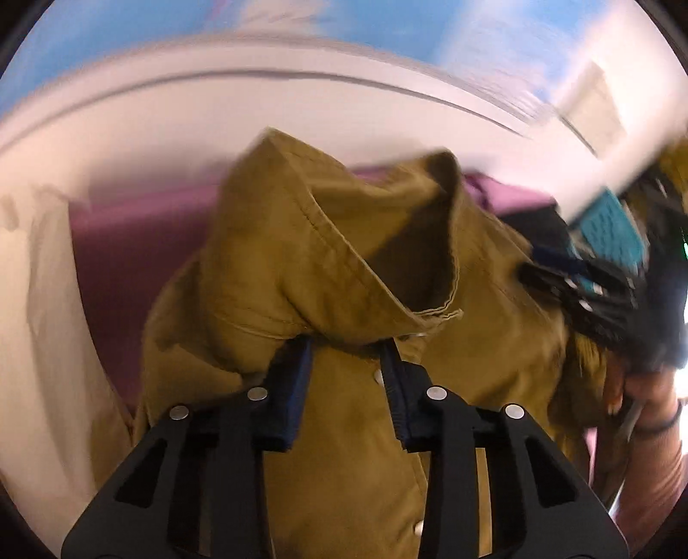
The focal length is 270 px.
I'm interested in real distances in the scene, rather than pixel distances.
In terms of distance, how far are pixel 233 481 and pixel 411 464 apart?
0.15 metres

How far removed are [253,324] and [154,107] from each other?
0.419 feet

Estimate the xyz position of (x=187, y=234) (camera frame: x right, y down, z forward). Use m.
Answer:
(-0.099, -0.029, 0.145)

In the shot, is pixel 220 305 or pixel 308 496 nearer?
pixel 220 305

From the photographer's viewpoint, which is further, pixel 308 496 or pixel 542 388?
pixel 542 388

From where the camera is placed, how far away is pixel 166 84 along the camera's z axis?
8.4cm

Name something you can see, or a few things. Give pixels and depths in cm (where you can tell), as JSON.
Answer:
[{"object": "pale cream cloth", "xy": [43, 301]}, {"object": "mustard-yellow cotton jacket", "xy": [327, 258], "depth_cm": 10.3}]

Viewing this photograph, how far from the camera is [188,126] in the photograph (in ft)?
0.37

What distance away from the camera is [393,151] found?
200mm

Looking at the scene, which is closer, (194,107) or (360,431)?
(194,107)

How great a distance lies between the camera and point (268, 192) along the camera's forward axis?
0.304 feet

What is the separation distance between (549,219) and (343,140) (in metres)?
0.33

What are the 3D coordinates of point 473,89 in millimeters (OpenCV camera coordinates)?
(103, -154, 155)

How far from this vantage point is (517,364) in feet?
0.53

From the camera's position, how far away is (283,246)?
0.10 metres

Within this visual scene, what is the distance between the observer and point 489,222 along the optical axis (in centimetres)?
20.0

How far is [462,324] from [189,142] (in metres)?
0.21

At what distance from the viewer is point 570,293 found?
0.550 ft
